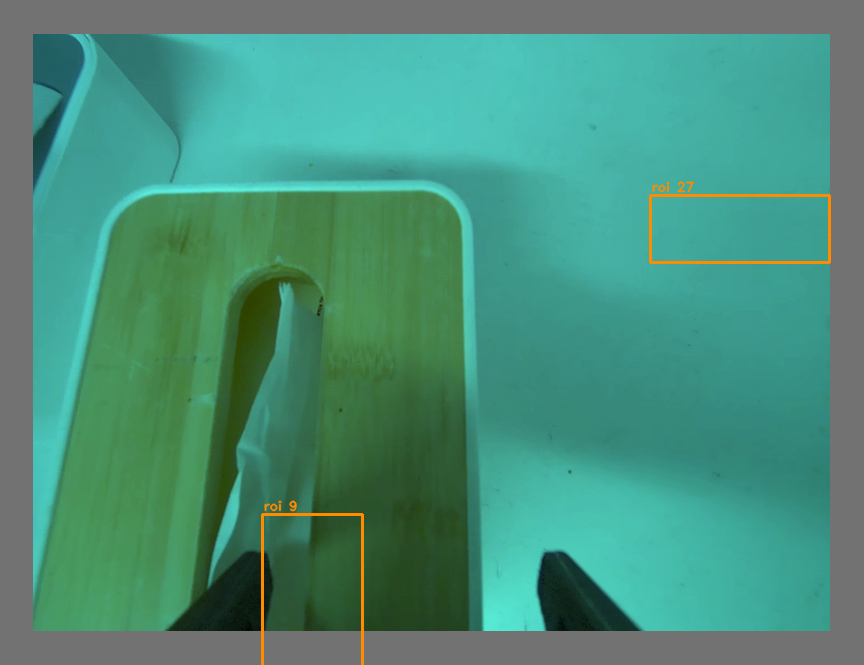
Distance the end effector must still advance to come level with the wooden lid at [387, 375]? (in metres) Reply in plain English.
Moving straight along its axis, the tool tip reaches the level of the wooden lid at [387, 375] after 0.029 m.

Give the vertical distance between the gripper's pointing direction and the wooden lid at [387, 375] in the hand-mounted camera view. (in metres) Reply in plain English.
Seen from the wrist camera, the wooden lid at [387, 375] sits off the gripper axis vertically, at 0.038 m up.

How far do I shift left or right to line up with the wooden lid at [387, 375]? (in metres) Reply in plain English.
Relative to the jaws, the side-to-side position of the wooden lid at [387, 375] is 0.004 m to the left.

